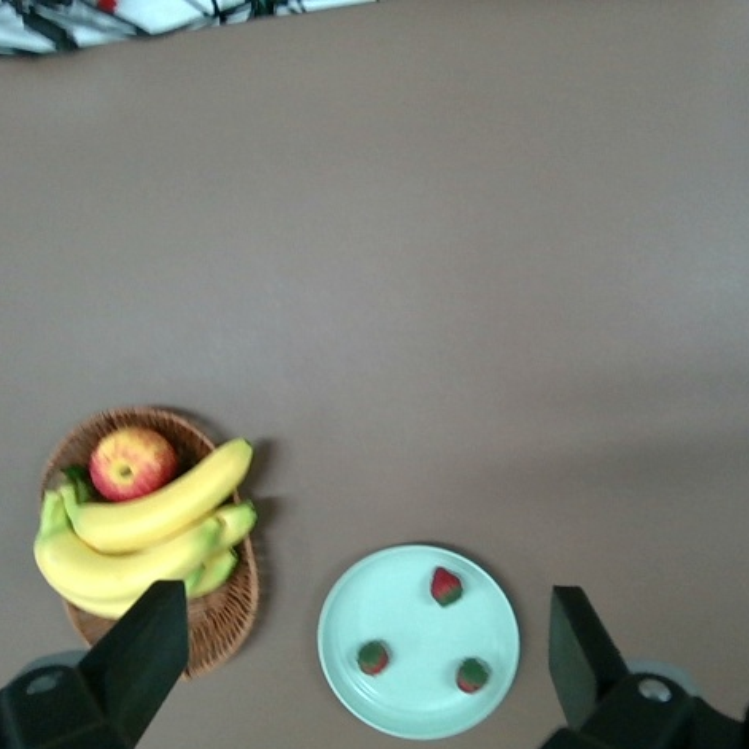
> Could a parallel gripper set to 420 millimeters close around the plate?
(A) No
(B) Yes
(B)
